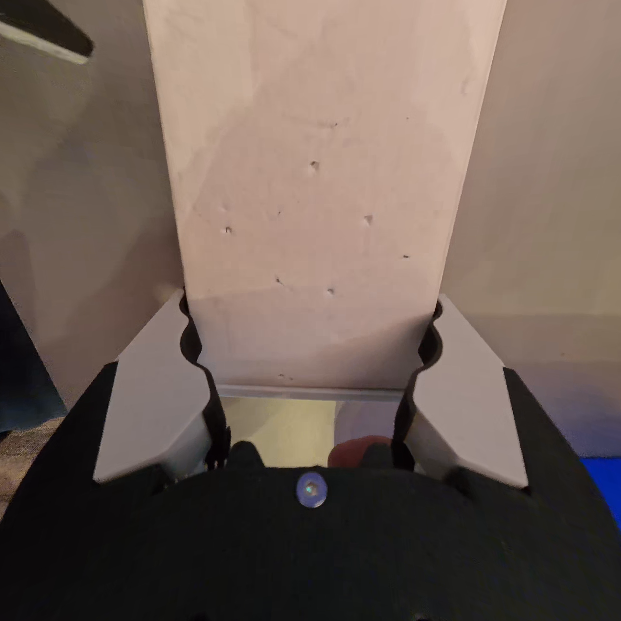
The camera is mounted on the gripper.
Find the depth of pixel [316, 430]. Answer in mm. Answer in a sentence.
The camera is separated from pixel [316, 430] by 205mm.

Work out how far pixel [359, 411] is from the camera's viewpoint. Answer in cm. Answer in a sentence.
Pixel [359, 411] is at a depth of 19.8cm.

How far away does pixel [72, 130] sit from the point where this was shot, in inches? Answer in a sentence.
The estimated depth of pixel [72, 130] from the camera is 5.2in.

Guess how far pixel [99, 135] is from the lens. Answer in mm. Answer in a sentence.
The camera sees pixel [99, 135] at a depth of 132mm.

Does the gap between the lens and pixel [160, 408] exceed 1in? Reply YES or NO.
YES

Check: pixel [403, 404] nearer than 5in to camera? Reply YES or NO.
YES

